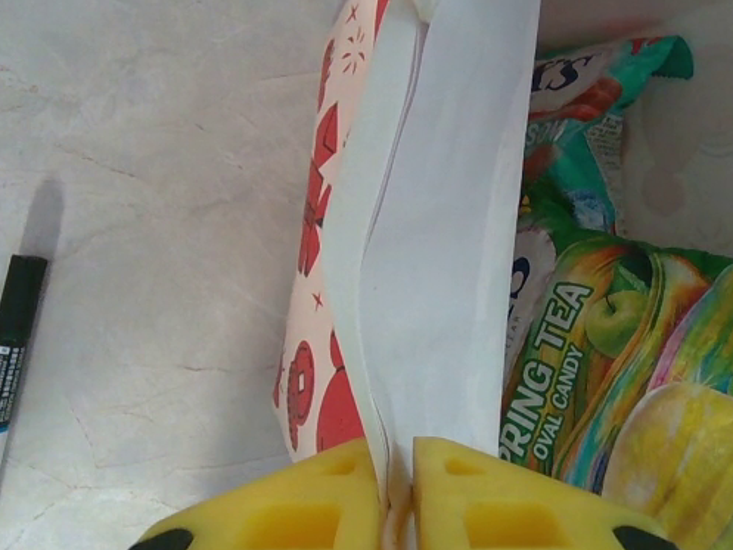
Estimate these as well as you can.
Estimate how far from the lens the shiny yellow-green pouch at (699, 397) is. [inches] Use a full sentence. -> From the viewpoint of this photo, the shiny yellow-green pouch at (699, 397) is 5.8 in away.
What's the depth of the point at (251, 87) in this frame (inches)? Use a full sentence. -> Measured from the camera, the point at (251, 87) is 11.7 in away.
Compare the depth of the point at (127, 273) and the point at (384, 311). Which is farther? Use a full sentence. -> As for the point at (127, 273) and the point at (384, 311), the farther away is the point at (127, 273).
Not the pixel distance, the real one: how far is the shiny yellow-green pouch at (699, 397) from the point at (611, 86) (inches)? Use a full sentence. -> Measured in 3D, the distance from the shiny yellow-green pouch at (699, 397) to the point at (611, 86) is 5.0 in.
Does the point at (236, 43) appear closer to the camera than the point at (611, 86) in this picture? -> no
Tell me how far into the scene the point at (636, 367) sits, measured from the camera. [inches] Use a full sentence. -> From the lens, the point at (636, 367) is about 6.4 in away.
Compute the depth of the point at (248, 99) in camera coordinates. [inches] Tell me briefly. -> The point at (248, 99) sits 11.7 in from the camera.
Estimate the real-world distance between the point at (636, 367) and the point at (251, 87). [inches] Use a full sentence. -> The actual distance between the point at (636, 367) and the point at (251, 87) is close to 9.0 in.
